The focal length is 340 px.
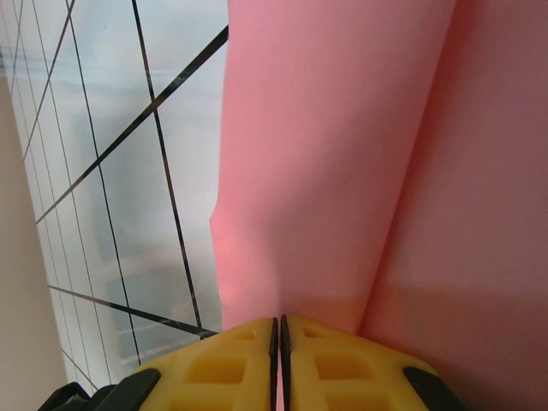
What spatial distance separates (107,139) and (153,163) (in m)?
0.067

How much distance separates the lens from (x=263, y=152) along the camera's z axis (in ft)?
0.303

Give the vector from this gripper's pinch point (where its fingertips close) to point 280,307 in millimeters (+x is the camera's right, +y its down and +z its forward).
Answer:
(0, -6, 4)

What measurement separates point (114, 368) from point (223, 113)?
0.264m

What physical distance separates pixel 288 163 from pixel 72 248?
329 millimetres

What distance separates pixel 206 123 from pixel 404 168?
0.243ft

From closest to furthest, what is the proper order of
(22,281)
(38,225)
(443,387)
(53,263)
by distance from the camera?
(443,387)
(53,263)
(38,225)
(22,281)

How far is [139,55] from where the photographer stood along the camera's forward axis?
15.0 centimetres

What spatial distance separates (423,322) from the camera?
0.068 metres

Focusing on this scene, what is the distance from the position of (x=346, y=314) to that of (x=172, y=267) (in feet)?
0.329

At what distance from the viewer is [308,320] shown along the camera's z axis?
8.4cm

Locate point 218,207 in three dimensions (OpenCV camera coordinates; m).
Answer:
(-0.019, -0.001, 0.115)

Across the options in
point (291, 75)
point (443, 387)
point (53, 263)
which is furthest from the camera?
point (53, 263)

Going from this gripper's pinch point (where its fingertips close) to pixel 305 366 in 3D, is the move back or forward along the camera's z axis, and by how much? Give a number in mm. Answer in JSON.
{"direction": "back", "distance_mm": 29}

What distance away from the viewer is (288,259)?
0.090 metres

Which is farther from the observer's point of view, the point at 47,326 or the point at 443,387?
the point at 47,326

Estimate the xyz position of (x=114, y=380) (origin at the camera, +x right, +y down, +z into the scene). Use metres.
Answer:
(-0.135, 0.146, 0.285)

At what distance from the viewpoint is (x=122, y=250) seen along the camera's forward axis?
212 mm

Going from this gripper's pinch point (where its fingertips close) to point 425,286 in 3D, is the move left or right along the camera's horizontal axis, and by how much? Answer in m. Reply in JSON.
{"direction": "right", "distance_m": 0.028}

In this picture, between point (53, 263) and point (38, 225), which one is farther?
point (38, 225)

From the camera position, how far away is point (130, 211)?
0.620ft

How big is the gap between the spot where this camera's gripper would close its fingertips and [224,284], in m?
0.035

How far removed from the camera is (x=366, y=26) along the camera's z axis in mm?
64

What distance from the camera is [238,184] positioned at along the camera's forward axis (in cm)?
10.3

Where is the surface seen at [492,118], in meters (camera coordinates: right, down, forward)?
(0.035, -0.015, 0.054)

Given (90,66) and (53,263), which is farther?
(53,263)

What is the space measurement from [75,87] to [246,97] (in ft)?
0.667
